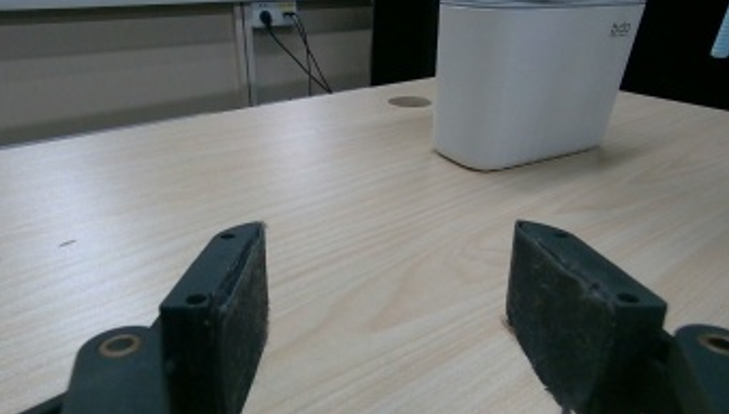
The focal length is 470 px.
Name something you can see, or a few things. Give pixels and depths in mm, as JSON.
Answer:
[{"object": "white container", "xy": [532, 80], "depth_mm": 323}]

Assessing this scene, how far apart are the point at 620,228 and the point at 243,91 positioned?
1.57 m

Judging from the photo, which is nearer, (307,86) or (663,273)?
(663,273)

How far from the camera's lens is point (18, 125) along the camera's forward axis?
50.50 inches

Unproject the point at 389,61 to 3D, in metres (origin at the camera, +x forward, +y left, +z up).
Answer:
(1.503, -0.078, 0.465)

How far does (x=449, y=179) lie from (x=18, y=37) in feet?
4.52

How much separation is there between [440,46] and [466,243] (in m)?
0.16

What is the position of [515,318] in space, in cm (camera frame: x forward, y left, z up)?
(9.8, -3.2, -2.4)

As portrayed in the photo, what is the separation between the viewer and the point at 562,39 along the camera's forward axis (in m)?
0.32

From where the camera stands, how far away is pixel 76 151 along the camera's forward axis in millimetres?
370

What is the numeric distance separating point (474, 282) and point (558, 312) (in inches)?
5.74

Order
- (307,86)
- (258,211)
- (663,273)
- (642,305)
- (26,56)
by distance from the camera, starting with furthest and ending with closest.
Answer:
(307,86)
(26,56)
(258,211)
(663,273)
(642,305)

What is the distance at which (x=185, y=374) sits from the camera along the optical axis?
0.224ft

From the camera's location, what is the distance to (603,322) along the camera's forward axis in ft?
0.23

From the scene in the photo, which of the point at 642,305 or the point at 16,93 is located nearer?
the point at 642,305

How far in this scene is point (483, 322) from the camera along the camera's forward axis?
200mm

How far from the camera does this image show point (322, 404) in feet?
0.52

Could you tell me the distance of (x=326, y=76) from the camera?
1848 mm
